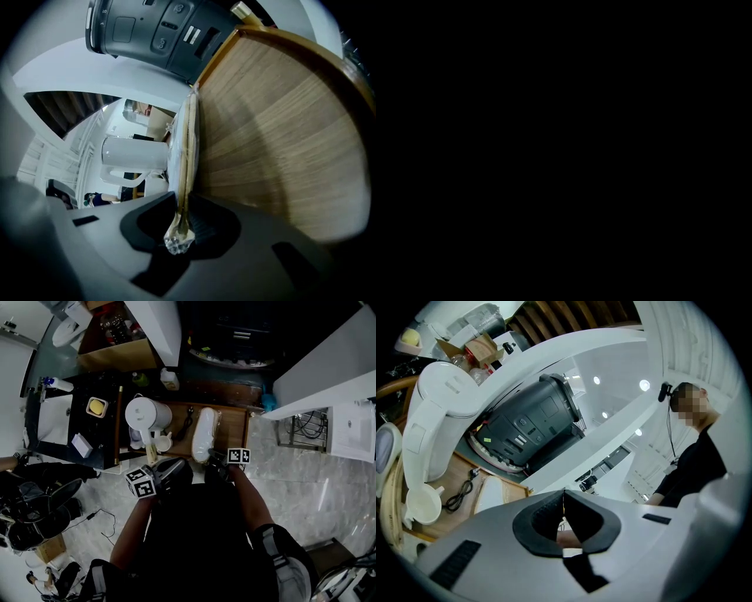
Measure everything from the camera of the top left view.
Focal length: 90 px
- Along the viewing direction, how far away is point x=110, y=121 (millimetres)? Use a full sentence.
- Relative to the camera, point x=110, y=121 sits at a depth of 2769 millimetres.
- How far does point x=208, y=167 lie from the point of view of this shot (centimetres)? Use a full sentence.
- The distance from the camera to point x=208, y=167 is 13.4 centimetres.
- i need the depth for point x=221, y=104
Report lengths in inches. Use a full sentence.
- Seen from the camera, point x=221, y=104 lies at a depth of 4.7 inches.
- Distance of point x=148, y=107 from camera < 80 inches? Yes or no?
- Yes
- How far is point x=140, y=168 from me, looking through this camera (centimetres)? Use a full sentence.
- The z-distance from the camera to point x=140, y=168 is 31.8 centimetres.
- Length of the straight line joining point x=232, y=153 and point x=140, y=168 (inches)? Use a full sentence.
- Point x=140, y=168 lies at a distance from point x=232, y=153 of about 12.7 inches.
